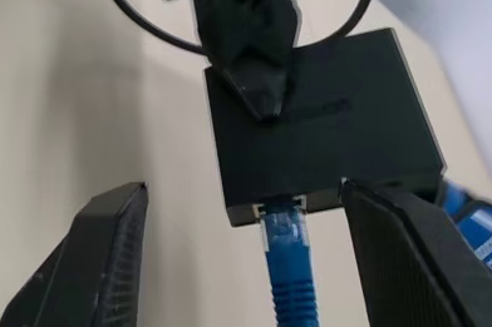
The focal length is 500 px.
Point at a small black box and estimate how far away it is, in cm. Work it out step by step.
Location: (354, 120)
Edge pixels: (218, 145), (423, 111)
Span in pixels = √((423 - 218)² + (145 - 111)²) = 208 px
True span ≈ 5.6 cm
Distance from the camera = focal length · true span / span in pixels = 500 · 5.6 / 208 = 13.5 cm
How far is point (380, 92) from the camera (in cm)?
13.6
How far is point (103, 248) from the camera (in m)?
0.073
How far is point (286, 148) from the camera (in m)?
0.133
